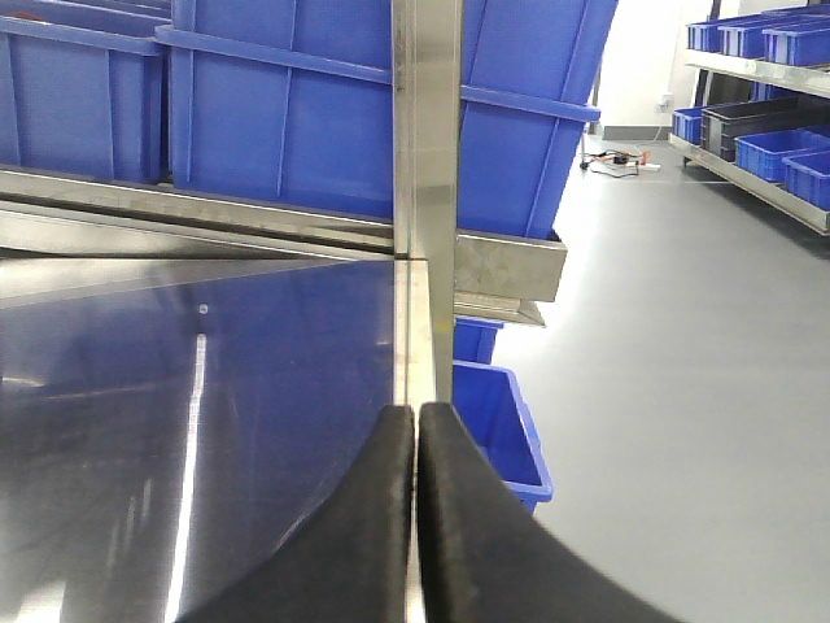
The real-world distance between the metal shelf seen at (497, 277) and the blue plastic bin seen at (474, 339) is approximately 70.6 centimeters.
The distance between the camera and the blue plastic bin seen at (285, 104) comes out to 69.3 centimeters.
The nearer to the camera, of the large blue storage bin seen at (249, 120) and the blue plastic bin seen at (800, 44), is the large blue storage bin.
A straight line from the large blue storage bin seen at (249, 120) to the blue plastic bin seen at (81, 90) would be 17.5 centimeters long.
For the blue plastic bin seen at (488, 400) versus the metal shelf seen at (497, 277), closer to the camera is the metal shelf.
